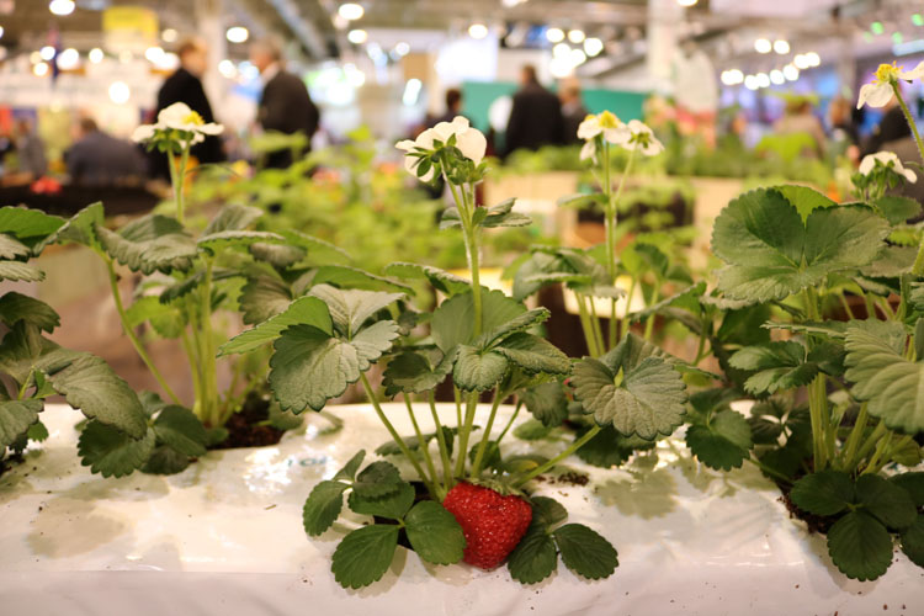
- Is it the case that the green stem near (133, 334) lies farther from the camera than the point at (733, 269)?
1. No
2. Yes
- 2
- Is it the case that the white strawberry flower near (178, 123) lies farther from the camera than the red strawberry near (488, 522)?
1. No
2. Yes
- 2
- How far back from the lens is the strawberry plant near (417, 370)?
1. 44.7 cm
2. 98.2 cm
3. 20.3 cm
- 1
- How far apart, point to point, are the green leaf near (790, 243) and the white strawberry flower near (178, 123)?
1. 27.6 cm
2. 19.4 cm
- 1
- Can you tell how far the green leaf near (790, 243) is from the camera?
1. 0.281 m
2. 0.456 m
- 2
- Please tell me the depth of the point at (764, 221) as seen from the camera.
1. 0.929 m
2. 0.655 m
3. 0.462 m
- 3
